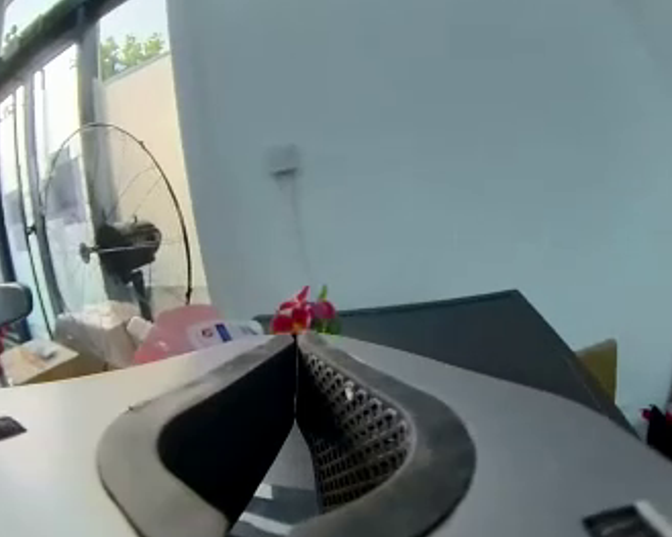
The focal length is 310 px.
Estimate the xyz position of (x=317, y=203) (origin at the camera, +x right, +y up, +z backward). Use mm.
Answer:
(-55, 199, -933)

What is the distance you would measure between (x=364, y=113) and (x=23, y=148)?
2605mm

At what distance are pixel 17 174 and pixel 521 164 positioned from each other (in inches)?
125.42

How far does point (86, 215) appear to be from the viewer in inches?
60.14

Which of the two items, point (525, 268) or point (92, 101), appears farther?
point (92, 101)

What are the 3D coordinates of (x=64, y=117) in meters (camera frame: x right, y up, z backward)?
(-1.800, 0.901, -1.395)

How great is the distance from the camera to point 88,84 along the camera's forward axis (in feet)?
4.204

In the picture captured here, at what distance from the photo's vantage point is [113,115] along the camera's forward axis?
1.355 m

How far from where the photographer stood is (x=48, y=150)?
4.928 feet

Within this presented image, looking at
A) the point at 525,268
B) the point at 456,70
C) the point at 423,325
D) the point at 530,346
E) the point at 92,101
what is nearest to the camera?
the point at 530,346

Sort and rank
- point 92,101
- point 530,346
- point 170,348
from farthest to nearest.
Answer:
point 92,101
point 530,346
point 170,348

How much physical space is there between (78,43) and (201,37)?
4.313ft

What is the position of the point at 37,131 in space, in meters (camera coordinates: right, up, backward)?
(-2.195, 0.874, -1.486)

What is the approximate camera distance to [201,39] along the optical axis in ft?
2.673

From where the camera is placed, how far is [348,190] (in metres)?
0.904

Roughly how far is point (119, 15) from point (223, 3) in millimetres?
1150

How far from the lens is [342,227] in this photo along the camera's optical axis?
3.090ft

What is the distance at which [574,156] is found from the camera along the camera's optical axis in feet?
2.476

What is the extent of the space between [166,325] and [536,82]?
3.437ft

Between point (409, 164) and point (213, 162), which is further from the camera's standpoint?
point (213, 162)

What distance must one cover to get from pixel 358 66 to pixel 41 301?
2.771m

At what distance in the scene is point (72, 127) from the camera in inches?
55.12
